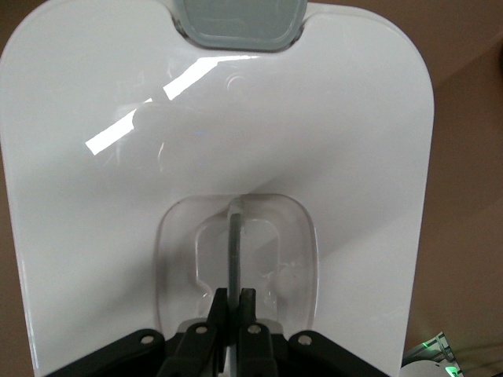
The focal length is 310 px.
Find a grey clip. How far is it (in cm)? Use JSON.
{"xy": [262, 25], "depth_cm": 14.7}
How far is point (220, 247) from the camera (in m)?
0.18
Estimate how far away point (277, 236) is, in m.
0.18
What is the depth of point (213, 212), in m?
0.18
